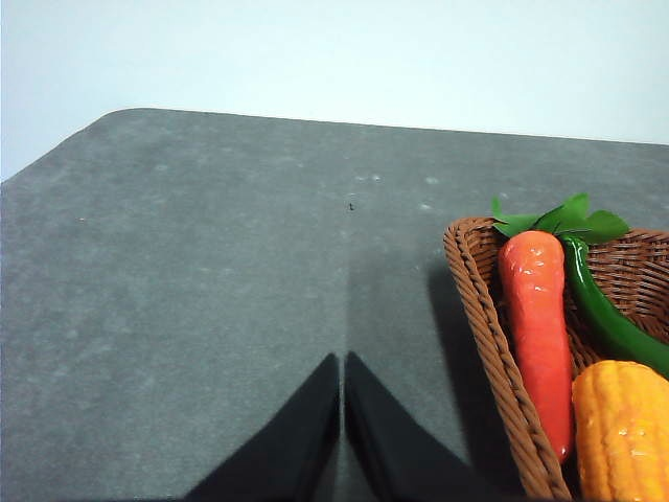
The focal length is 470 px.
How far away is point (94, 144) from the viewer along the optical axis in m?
0.584

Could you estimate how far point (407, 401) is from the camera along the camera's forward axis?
10.90 inches

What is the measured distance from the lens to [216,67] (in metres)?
0.681

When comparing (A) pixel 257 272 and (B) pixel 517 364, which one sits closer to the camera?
(B) pixel 517 364

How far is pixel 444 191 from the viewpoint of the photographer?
54.0cm

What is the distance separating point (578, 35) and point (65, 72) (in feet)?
2.390

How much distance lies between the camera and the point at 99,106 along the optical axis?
0.709m

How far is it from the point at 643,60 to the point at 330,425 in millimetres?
795

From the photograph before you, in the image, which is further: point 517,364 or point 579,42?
point 579,42

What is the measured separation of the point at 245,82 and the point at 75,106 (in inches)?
10.11

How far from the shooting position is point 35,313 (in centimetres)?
31.5

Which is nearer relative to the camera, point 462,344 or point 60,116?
point 462,344

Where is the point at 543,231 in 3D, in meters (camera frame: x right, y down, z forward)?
(0.130, -0.012, 0.318)

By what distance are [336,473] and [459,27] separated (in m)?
0.616

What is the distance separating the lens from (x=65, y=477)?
0.724ft

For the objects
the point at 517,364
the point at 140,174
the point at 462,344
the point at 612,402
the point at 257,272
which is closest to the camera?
the point at 612,402

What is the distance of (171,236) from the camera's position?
41.0cm

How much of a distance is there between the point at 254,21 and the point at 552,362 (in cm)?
59.4

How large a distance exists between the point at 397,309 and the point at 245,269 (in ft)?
0.411

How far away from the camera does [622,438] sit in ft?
0.640

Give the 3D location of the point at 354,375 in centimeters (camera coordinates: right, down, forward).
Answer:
(0.2, 3.0, 11.2)

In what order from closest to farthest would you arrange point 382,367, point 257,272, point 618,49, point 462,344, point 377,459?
point 377,459 → point 382,367 → point 462,344 → point 257,272 → point 618,49

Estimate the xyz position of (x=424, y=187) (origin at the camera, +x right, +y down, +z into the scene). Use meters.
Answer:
(0.088, -0.072, 0.545)
